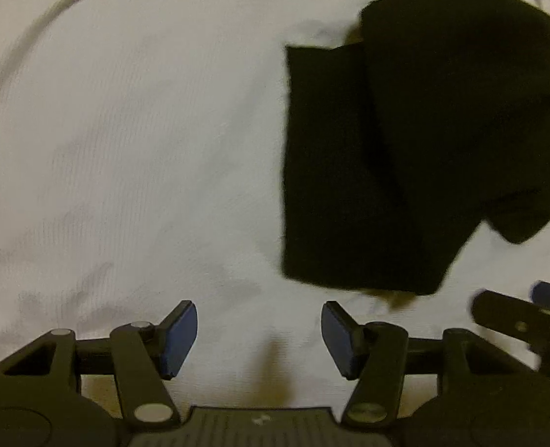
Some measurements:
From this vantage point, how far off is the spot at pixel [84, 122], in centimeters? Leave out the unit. 19.5
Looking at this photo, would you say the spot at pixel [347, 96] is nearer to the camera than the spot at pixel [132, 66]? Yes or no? No.
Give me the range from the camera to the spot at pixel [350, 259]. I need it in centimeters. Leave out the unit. 22.9
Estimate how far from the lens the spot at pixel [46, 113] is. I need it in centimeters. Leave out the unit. 18.9
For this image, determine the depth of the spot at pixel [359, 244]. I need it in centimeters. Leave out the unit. 23.0
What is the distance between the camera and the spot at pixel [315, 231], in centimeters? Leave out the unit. 22.6
